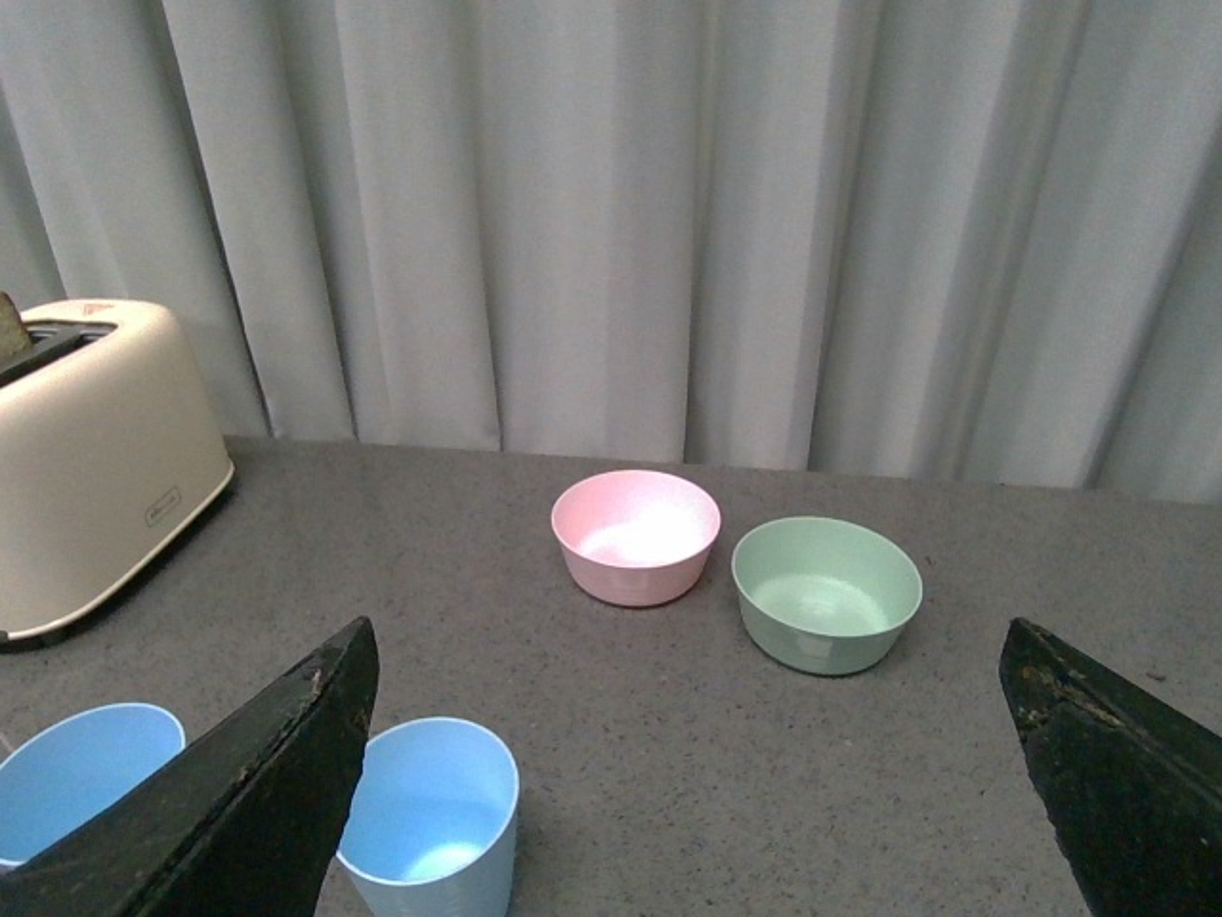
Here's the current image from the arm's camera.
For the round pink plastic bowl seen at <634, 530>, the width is 11.1 centimetres.
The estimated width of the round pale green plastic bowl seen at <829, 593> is 11.3 centimetres.
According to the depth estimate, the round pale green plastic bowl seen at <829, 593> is 52.8 centimetres from the camera.
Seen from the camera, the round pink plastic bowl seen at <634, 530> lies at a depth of 59.2 centimetres.
